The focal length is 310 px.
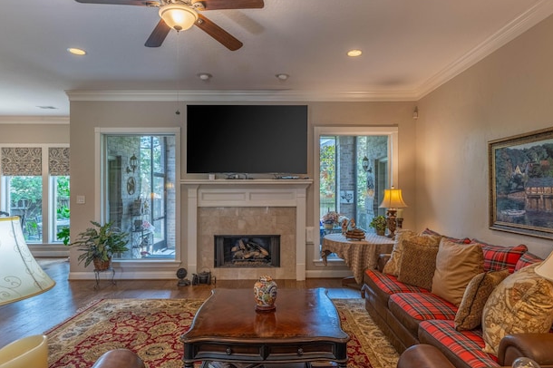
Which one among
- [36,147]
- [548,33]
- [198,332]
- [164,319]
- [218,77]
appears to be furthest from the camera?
[36,147]

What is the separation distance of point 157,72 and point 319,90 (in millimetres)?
2147

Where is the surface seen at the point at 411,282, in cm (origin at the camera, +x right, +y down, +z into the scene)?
(118, 86, 274)

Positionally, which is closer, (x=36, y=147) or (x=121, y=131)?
(x=121, y=131)

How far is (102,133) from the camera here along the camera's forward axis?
4.55 meters

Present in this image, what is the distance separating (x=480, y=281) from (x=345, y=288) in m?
2.42

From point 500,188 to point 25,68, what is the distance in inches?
206

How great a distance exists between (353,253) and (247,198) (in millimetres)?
1699

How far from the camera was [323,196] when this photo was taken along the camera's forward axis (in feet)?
15.6

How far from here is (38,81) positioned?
4.11 meters

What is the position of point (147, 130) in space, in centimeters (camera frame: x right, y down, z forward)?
(-189, -78, 454)

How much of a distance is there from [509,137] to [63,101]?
6.11 meters

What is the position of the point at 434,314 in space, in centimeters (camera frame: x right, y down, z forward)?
(110, 91, 217)

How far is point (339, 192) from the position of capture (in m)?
4.81

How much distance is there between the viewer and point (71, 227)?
449 cm

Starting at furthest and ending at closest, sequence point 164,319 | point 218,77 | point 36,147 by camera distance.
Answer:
point 36,147
point 218,77
point 164,319

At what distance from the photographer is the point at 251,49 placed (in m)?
3.13

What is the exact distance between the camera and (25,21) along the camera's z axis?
2568 mm

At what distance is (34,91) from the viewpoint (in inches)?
179

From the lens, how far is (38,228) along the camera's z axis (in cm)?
632

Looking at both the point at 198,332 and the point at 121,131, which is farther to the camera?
the point at 121,131

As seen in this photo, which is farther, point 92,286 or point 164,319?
point 92,286

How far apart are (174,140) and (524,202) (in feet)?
13.6
